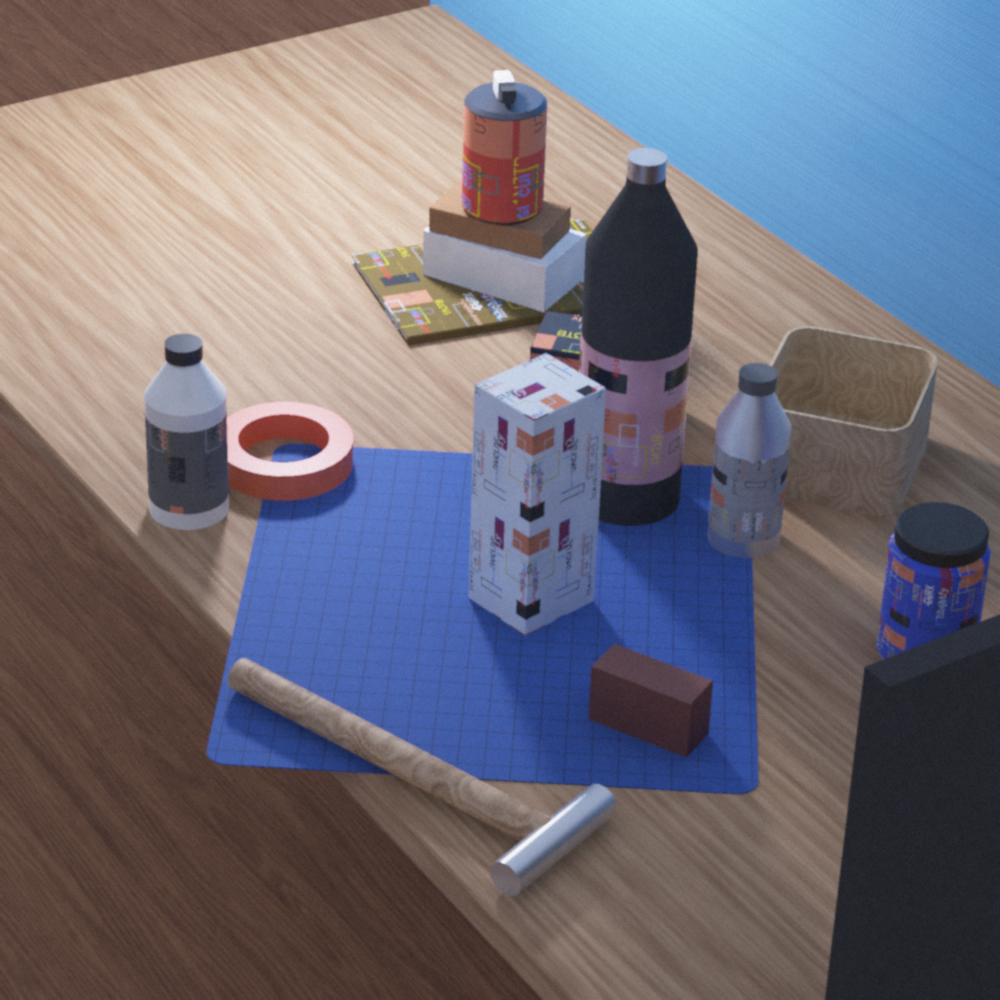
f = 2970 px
distance from camera to the plug at pixel (504, 87): 2.61 m
the bottle at pixel (186, 439) distance to camera: 2.34 m
the box at pixel (535, 492) depth (from camera): 2.21 m
